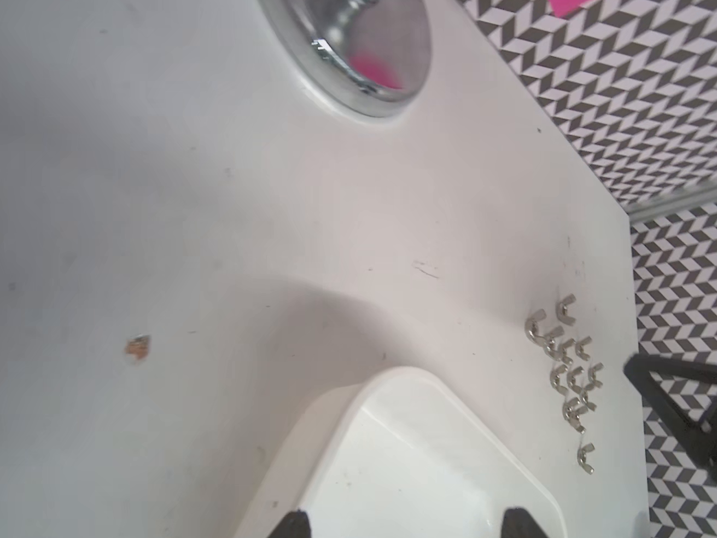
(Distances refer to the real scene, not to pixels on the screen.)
How far is point column 633, row 307 to point column 388, row 348?
=> Roughly 61.9 centimeters.
How far is point column 379, row 51 to point column 366, row 0?
=> Roughly 3.2 centimeters.
How far is point column 481, row 432 to point column 207, row 498?
=> Roughly 16.5 centimeters.
Who's closer to the camera, point column 379, row 51 or point column 633, row 307?
=> Point column 379, row 51.
So which is further, point column 178, row 162 or point column 388, row 348?
=> Point column 388, row 348.
distance from camera to point column 207, row 498?
=> Roughly 17.7 centimeters.
What's the depth of point column 366, row 0 in this frame?
=> Roughly 28.6 centimeters.
